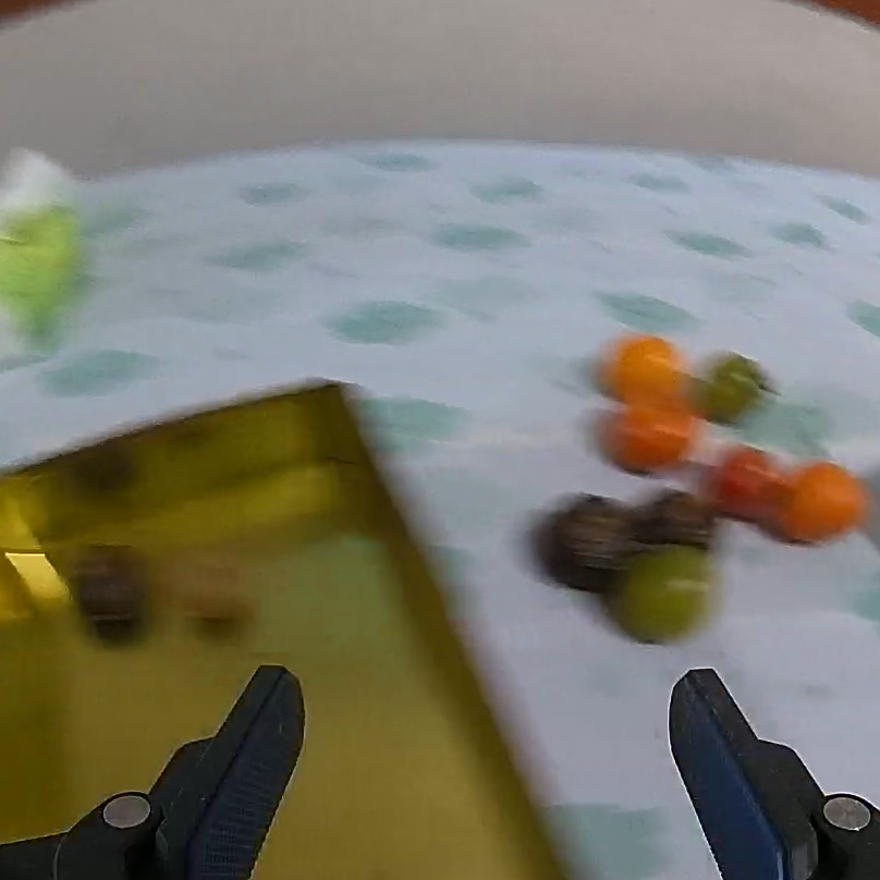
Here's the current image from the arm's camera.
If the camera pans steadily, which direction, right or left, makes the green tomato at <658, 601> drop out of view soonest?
Left.
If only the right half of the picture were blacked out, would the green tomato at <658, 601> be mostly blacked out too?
Yes.
